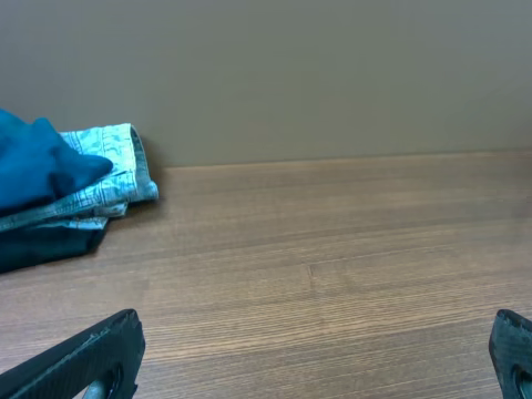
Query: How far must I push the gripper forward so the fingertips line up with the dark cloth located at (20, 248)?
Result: 231 mm.
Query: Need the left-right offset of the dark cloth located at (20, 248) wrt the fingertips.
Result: 304 mm to the left.
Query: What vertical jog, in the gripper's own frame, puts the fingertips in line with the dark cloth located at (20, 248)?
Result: 131 mm down.
